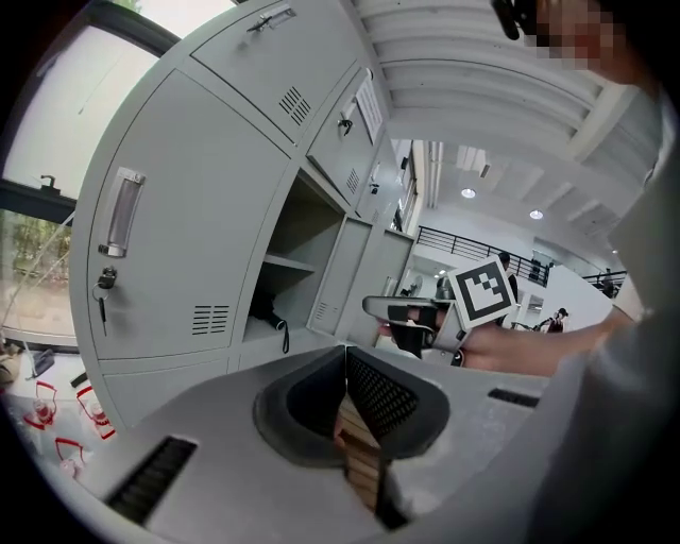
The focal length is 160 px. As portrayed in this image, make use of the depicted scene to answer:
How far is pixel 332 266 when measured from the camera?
540 millimetres

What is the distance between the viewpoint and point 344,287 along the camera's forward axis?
20.89 inches

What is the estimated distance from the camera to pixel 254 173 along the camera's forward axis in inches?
9.12

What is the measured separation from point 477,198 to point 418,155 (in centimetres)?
271.5

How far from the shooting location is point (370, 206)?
0.654 metres

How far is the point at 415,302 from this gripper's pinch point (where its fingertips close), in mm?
113

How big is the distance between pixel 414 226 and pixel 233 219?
568.7 centimetres

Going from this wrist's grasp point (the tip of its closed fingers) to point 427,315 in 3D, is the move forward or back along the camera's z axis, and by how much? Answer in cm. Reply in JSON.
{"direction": "forward", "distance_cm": 6.6}

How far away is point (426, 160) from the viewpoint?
11.714 feet

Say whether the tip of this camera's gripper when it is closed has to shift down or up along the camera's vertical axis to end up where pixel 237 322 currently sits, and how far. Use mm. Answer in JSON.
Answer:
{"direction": "down", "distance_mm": 56}

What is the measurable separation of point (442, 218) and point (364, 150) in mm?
6108

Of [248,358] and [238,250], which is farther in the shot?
[248,358]

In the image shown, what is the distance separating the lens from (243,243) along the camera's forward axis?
0.262 meters

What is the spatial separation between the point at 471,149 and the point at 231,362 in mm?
5387

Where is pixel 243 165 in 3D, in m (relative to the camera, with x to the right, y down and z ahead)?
(-0.161, -0.172, 0.210)

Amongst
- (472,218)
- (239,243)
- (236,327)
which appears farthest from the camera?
(472,218)

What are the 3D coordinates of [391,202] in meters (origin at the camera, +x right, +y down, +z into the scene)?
(0.290, -0.406, 0.888)

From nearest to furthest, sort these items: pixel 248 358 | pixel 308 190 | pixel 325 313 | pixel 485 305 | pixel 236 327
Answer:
pixel 485 305 → pixel 236 327 → pixel 248 358 → pixel 308 190 → pixel 325 313

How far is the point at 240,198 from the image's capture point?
0.751 ft

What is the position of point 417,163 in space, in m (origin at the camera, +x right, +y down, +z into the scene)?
(2.048, -2.968, 3.703)

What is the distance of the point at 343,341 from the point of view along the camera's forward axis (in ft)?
1.697

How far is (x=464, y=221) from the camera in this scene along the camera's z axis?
4946 mm

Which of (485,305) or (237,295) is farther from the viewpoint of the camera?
(237,295)

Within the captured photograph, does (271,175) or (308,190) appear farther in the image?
(308,190)

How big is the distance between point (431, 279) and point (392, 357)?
623.9cm

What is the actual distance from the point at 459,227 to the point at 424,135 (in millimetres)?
5169

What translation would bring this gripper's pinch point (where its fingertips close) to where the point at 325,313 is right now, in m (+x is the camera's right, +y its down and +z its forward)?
(-0.067, 0.097, 0.433)
